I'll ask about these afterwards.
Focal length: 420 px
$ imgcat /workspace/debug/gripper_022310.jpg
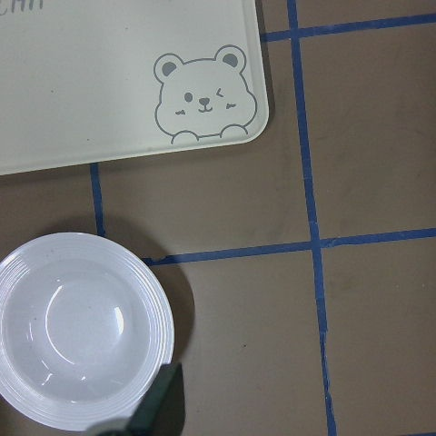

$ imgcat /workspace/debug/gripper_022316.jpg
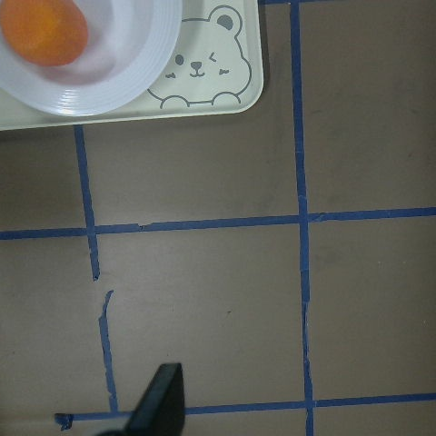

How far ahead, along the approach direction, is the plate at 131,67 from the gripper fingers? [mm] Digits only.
314

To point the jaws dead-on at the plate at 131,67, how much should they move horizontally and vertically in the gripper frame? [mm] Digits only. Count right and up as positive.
-169, +185

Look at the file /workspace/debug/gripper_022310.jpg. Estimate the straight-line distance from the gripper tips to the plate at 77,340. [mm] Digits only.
425

